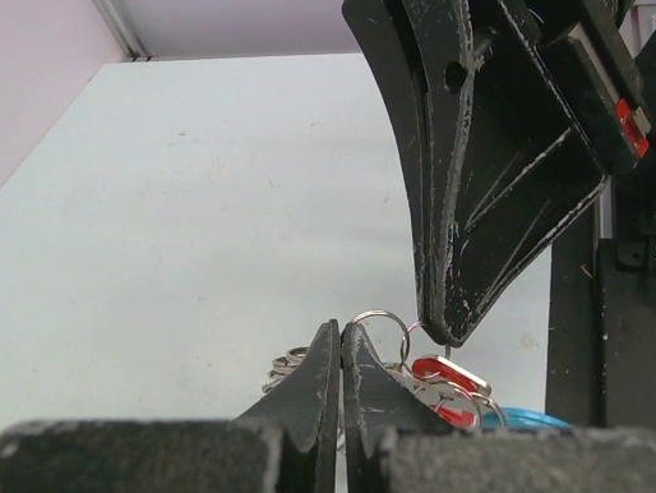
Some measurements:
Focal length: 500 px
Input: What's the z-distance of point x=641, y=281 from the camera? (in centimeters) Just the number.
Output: 39.8
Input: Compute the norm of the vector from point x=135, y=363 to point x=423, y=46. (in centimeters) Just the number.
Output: 41.2
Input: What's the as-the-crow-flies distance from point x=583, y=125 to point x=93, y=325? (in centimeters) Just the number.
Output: 49.1
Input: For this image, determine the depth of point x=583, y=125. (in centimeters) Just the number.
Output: 16.5
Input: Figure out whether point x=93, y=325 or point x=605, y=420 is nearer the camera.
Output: point x=605, y=420
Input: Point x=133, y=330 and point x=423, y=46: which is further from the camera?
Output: point x=133, y=330
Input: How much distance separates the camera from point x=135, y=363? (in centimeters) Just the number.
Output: 47.0
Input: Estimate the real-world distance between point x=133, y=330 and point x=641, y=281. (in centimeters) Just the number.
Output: 46.5
